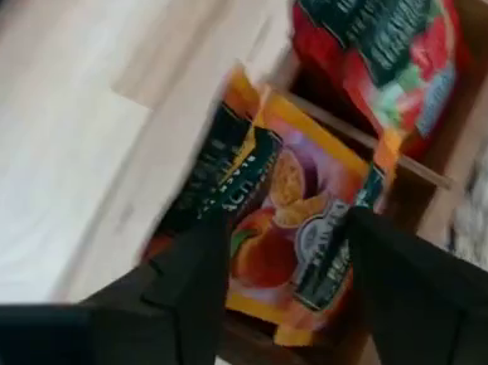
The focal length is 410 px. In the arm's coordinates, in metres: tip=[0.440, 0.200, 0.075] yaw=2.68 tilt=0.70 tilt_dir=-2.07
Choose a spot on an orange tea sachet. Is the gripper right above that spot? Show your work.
Orange tea sachet: at (271, 210)
Spot straight below the gripper: (288, 235)
Gap right in the picture: about -0.004 m
Gap up in the picture: about 0.007 m
Picture right, in the arm's axes = (cos(yaw), sin(yaw)) = (cos(2.68), sin(2.68)) = (-0.895, 0.445)
Picture up, in the arm's axes = (-sin(yaw), cos(yaw)) = (-0.445, -0.895)
Move = gap right * picture right + gap up * picture up = -0.004 * (-0.895, 0.445) + 0.007 * (-0.445, -0.895) = (0.000, -0.008) m
New position = tip + move = (0.440, 0.200) + (0.000, -0.008) = (0.440, 0.192) m
Distance to move = sqrt(0.000^2 + (-0.008)^2) = 0.008 m
Lined up (within 0.02 m)? 0.008 < 0.02, so yes
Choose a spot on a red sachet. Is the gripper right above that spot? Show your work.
Red sachet: at (378, 29)
Spot straight below the gripper: (288, 235)
Gap right in the picture: about 0.031 m
Gap up in the picture: about 0.067 m
Picture right, in the arm's axes = (cos(yaw), sin(yaw)) = (cos(2.68), sin(2.68)) = (-0.895, 0.445)
Picture up, in the arm's axes = (-sin(yaw), cos(yaw)) = (-0.445, -0.895)
Move = gap right * picture right + gap up * picture up = 0.031 * (-0.895, 0.445) + 0.067 * (-0.445, -0.895) = (-0.058, -0.046) m
New position = tip + move = (0.440, 0.200) + (-0.058, -0.046) = (0.382, 0.154) m
Distance to move = sqrt((-0.058)^2 + (-0.046)^2) = 0.074 m
Lined up (within 0.02 m)? 0.074 >= 0.02, so no
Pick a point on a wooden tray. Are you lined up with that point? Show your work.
Wooden tray: at (454, 142)
Spot straight below the gripper: (288, 235)
Gap right in the picture: about 0.065 m
Gap up in the picture: about 0.038 m
Picture right, in the arm's axes = (cos(yaw), sin(yaw)) = (cos(2.68), sin(2.68)) = (-0.895, 0.445)
Picture up, in the arm's axes = (-sin(yaw), cos(yaw)) = (-0.445, -0.895)
Move = gap right * picture right + gap up * picture up = 0.065 * (-0.895, 0.445) + 0.038 * (-0.445, -0.895) = (-0.075, -0.005) m
New position = tip + move = (0.440, 0.200) + (-0.075, -0.005) = (0.365, 0.195) m
Distance to move = sqrt((-0.075)^2 + (-0.005)^2) = 0.075 m
Lined up (within 0.02 m)? 0.075 >= 0.02, so no
